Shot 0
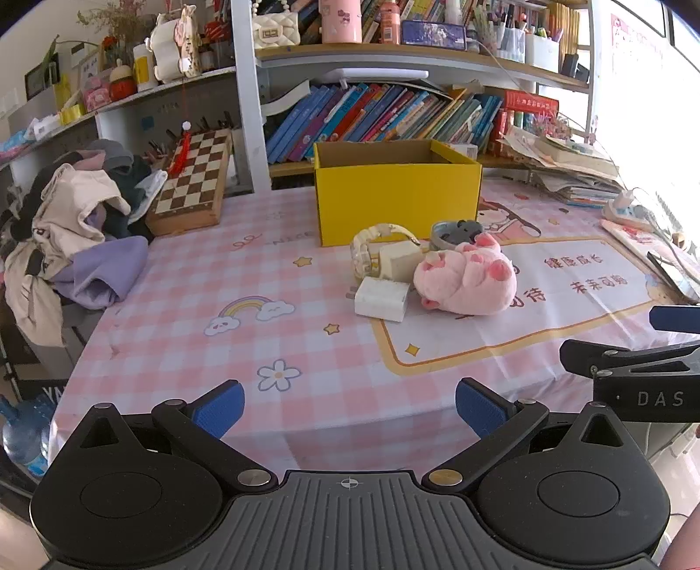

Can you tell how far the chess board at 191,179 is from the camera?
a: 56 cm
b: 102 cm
a
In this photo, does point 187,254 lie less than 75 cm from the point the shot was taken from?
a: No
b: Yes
b
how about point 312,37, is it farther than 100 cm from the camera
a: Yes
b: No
b
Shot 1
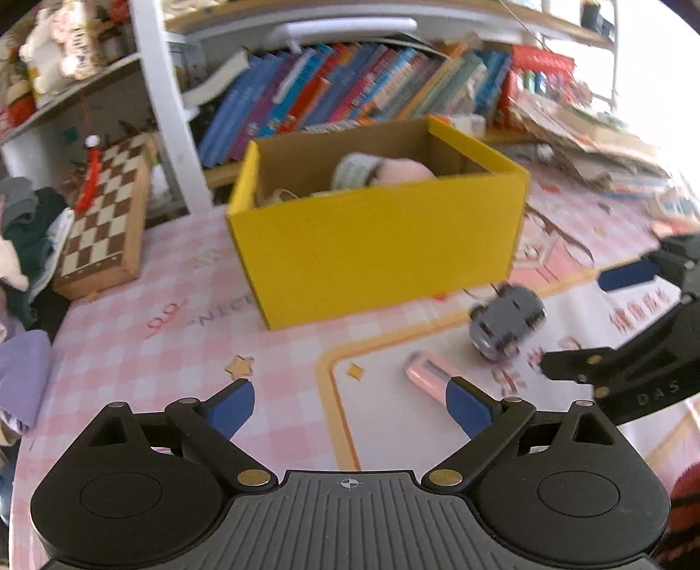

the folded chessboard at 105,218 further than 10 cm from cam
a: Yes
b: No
a
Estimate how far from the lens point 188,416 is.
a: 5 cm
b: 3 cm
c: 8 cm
c
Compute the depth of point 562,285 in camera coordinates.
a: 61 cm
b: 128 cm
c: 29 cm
c
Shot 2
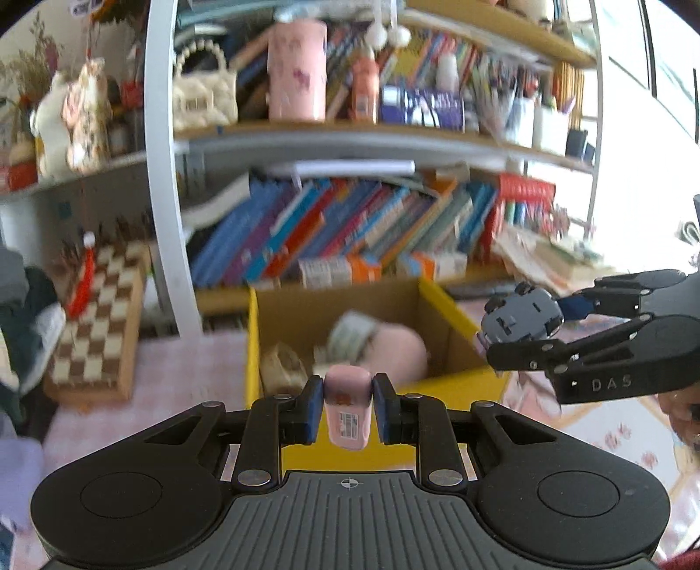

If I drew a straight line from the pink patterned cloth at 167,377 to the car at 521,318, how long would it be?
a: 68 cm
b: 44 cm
b
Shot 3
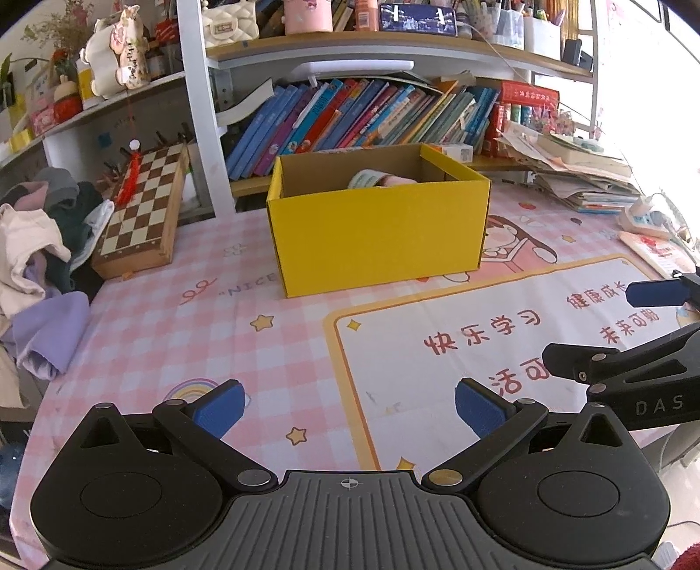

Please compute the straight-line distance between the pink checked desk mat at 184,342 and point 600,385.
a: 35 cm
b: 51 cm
a
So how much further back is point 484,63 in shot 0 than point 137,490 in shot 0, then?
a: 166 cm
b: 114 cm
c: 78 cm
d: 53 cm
d
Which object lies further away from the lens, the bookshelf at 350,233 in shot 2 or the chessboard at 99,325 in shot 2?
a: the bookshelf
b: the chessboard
a
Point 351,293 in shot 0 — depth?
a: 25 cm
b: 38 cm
b
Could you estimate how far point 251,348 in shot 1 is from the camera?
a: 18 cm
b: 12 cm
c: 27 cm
c
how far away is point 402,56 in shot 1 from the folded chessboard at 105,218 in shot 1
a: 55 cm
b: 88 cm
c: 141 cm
a
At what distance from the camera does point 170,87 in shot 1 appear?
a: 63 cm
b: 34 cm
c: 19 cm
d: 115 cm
b
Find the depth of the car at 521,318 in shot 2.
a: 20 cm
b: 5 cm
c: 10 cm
a
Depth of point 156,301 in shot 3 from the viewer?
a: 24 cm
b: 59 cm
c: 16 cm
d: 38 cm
d
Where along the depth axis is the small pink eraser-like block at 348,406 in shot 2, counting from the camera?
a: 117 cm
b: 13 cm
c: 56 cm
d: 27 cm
b
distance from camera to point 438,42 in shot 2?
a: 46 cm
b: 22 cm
a
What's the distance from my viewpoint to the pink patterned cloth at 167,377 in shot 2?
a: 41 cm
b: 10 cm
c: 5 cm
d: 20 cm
a
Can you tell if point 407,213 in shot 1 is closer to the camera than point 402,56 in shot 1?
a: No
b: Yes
b
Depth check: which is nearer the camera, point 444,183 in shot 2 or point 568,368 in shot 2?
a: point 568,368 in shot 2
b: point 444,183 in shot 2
a
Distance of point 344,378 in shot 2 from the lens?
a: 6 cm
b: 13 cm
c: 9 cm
b
